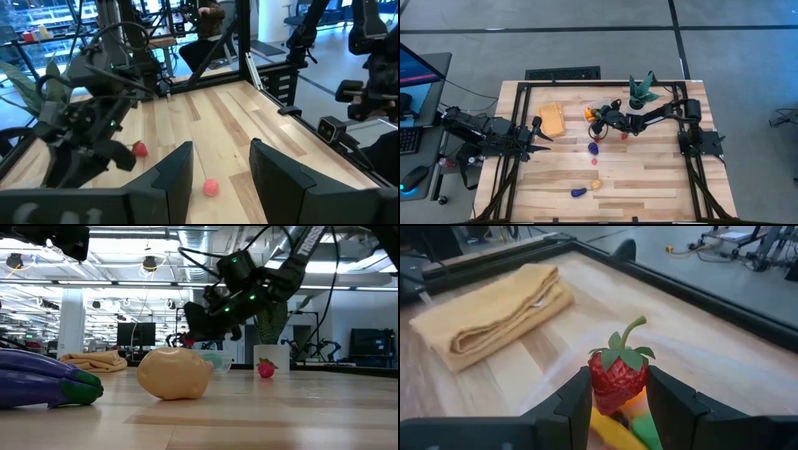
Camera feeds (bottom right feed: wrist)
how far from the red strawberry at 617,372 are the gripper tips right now Roughly 0.011 metres.
